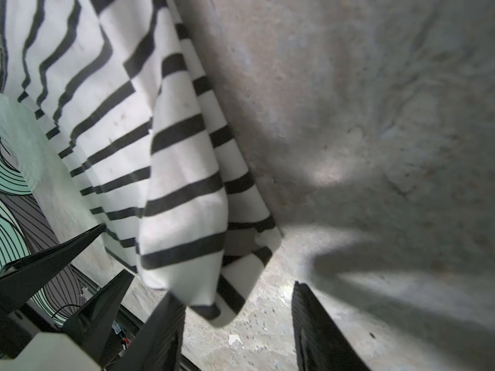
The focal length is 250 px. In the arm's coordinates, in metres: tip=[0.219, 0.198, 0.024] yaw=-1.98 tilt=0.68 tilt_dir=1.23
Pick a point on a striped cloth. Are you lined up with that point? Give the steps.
Striped cloth: at (88, 52)
Going straight down, the gripper lands at: (232, 298)
Error right in the picture ≈ -0.079 m
Error up in the picture ≈ 0.076 m
Picture right, in the arm's axes = (cos(yaw), sin(yaw)) = (cos(-1.98), sin(-1.98)) = (-0.398, -0.917)
Picture up, in the arm's axes = (-sin(yaw), cos(yaw)) = (0.917, -0.398)
Move = error right × picture right + error up × picture up = -0.079 × (-0.398, -0.917) + 0.076 × (0.917, -0.398) = (0.101, 0.042) m
Target = tip + move = (0.219, 0.198) + (0.101, 0.042) = (0.320, 0.240) m
Distance to move = √(0.101² + 0.042²) = 0.109 m
Lined up (within 0.02 m)? 0.109 ≥ 0.02, so no
